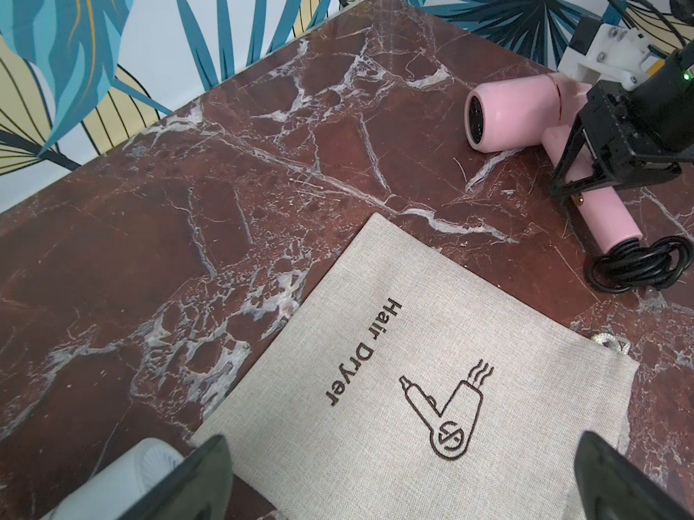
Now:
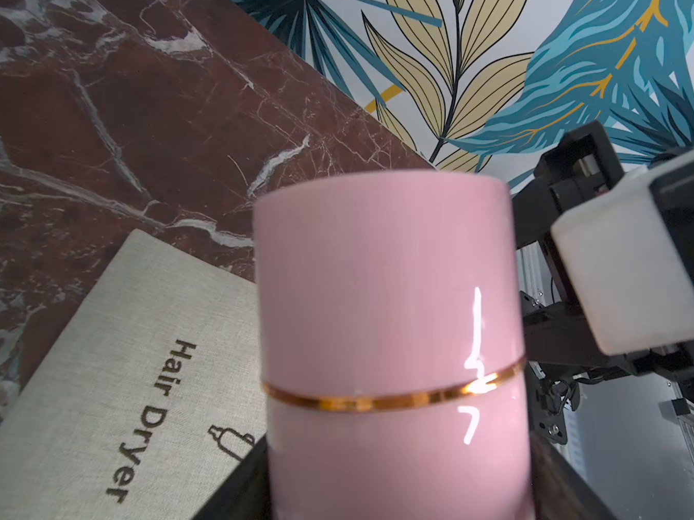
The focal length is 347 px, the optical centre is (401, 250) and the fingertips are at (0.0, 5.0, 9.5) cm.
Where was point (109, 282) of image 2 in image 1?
[353, 248]
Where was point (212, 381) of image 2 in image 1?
[409, 338]
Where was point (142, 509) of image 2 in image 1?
[344, 418]
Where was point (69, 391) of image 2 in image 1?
[319, 315]
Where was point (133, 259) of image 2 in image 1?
[370, 233]
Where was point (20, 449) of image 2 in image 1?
[290, 343]
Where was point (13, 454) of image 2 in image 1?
[287, 344]
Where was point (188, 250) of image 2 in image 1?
[410, 232]
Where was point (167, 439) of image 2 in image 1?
[369, 373]
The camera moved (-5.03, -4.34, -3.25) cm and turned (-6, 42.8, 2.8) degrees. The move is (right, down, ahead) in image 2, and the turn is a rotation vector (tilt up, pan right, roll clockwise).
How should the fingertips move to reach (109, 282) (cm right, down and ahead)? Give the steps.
Same point in image 1: (353, 248)
Lens distortion: small
Corrected for the turn = (353, 248) rotated by (6, -42.8, -2.8) degrees = (-26, 211)
Parallax in x = -26 − 109 = -135 px
Pixels from centre = -26 − 401 = -427 px
Depth = (focal length × move right − pixels from centre × move ahead) / parallax = (347 × (-5.03) − (-427) × (-3.25)) / (-135) = (-1745.41 − 1387.75) / (-135) = -3133.16 / (-135) = 23.2 cm
Right of the camera ≈ -19.6 cm
Down from the camera ≈ 2.0 cm
From the fingertips = (right, down, depth) − fingertips = (-19.6, 2.0, 23.2) − (0.0, 5.0, 9.5) = (-19.6, -3.0, 13.7) cm
Between the fingers? no
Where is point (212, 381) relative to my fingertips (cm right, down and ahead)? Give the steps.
Same point in image 1: (409, 338)
Lens distortion: small
Corrected for the turn = (409, 338) rotated by (6, -42.8, -2.8) degrees = (104, 327)
Parallax in x = 104 − 212 = -108 px
Pixels from centre = 104 − 401 = -297 px
Depth = (focal length × move right − pixels from centre × move ahead) / parallax = (347 × (-5.03) − (-297) × (-3.25)) / (-108) = (-1745.41 − 965.25) / (-108) = -2710.66 / (-108) = 25.1 cm
Right of the camera ≈ -13.7 cm
Down from the camera ≈ 8.9 cm
From the fingertips = (right, down, depth) − fingertips = (-13.7, 8.9, 25.1) − (0.0, 5.0, 9.5) = (-13.7, 3.9, 15.6) cm
Between the fingers? no
